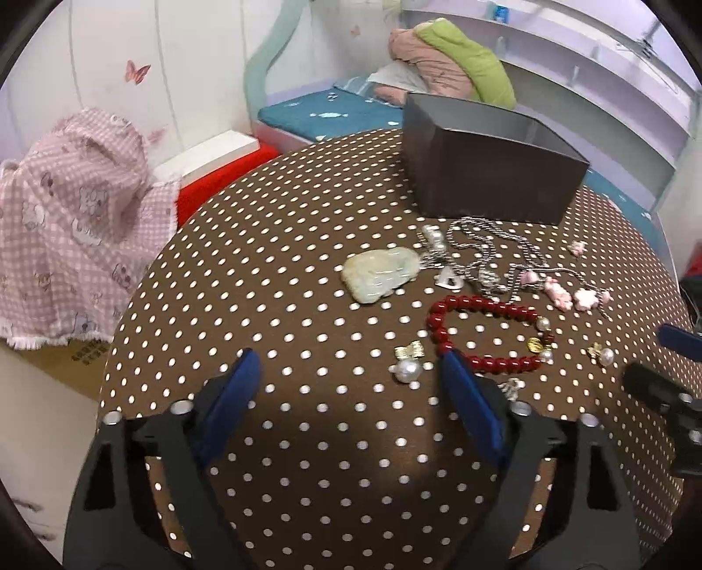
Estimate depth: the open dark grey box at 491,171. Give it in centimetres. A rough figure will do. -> 15 cm from the camera.
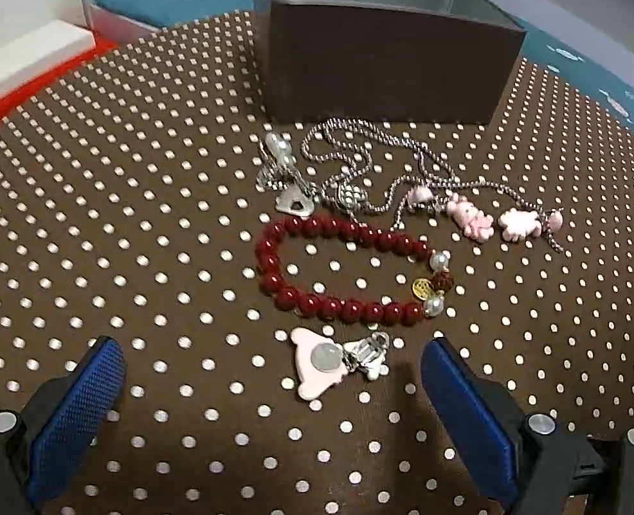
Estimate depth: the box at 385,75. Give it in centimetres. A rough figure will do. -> 18 cm from the camera.
